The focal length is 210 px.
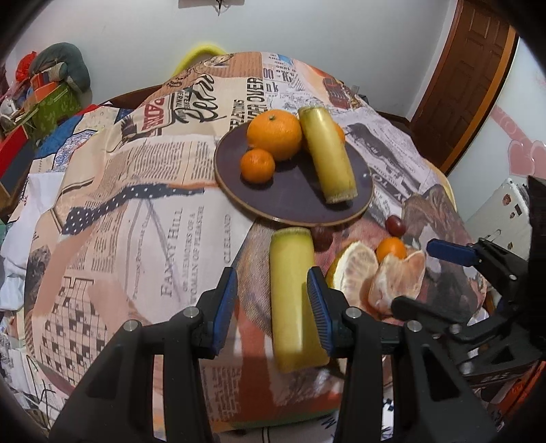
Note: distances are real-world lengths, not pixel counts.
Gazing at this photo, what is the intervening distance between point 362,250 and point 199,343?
15.8 cm

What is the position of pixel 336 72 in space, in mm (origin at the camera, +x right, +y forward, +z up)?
(524, 1372, 1231)

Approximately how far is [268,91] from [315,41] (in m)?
1.233

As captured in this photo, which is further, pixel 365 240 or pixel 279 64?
pixel 279 64

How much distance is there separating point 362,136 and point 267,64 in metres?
0.417

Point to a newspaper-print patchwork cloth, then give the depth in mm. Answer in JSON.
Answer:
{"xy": [136, 204], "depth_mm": 177}

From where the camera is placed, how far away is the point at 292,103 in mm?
427

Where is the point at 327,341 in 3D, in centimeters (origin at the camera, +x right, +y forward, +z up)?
(2.1, 7.0, -4.7)

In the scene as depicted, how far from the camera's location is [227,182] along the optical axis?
207 mm

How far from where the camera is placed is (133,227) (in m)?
0.162

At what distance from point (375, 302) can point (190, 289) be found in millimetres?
138

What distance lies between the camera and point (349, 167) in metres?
0.203

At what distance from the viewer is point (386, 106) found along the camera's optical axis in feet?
5.756

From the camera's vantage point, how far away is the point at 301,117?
21.6 cm

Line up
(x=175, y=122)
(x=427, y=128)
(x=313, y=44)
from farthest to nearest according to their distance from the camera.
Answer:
(x=427, y=128)
(x=313, y=44)
(x=175, y=122)

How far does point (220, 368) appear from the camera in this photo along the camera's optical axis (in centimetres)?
11.6

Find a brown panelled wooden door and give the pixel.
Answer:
(474, 78)

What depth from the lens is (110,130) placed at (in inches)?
10.20
